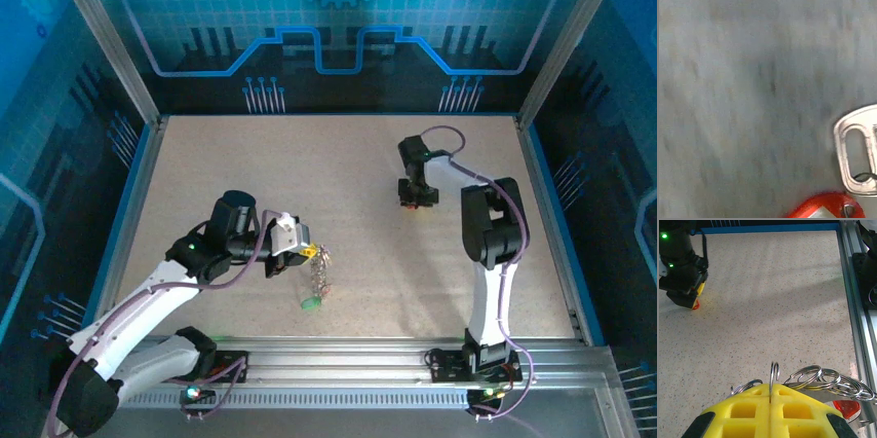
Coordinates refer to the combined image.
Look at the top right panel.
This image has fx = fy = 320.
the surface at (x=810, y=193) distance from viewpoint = 0.09 metres.
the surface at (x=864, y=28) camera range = 0.09 metres.
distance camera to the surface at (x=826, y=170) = 0.09 metres.
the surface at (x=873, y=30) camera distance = 0.09 metres.
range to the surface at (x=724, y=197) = 0.09 metres.
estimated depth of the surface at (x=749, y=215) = 0.09 metres.
